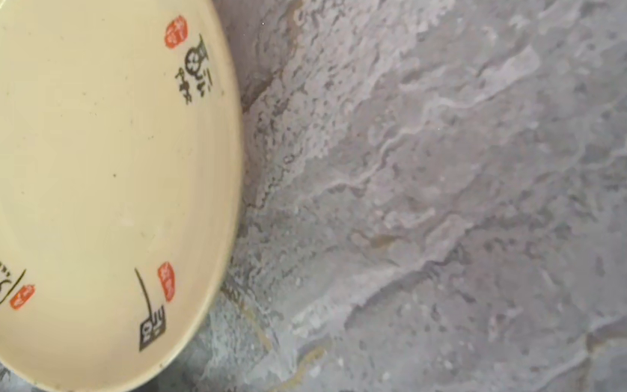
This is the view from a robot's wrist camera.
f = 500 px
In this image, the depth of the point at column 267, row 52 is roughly 13.4 cm.
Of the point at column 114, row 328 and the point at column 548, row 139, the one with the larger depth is the point at column 114, row 328.
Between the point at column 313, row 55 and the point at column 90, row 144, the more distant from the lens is the point at column 90, row 144.
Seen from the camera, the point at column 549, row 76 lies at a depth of 11.3 cm.
